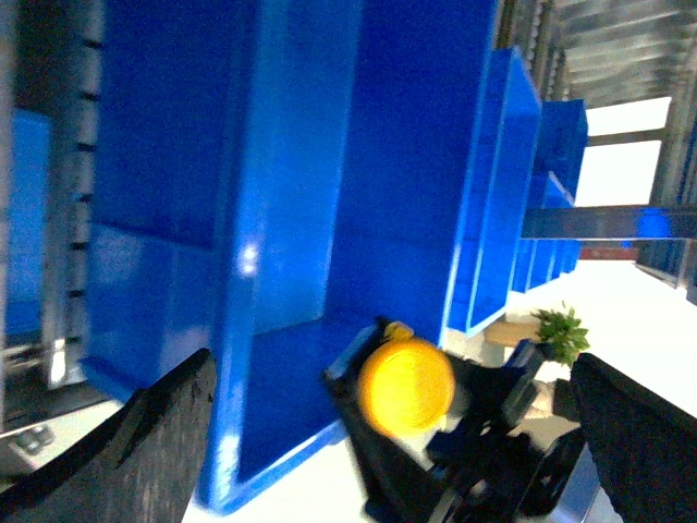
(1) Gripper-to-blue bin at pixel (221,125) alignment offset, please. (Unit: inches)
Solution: left 3 inches; up 1 inch
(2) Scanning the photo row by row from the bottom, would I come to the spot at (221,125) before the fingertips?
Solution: no
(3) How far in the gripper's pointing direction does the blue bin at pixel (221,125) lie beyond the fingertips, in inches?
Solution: 5 inches
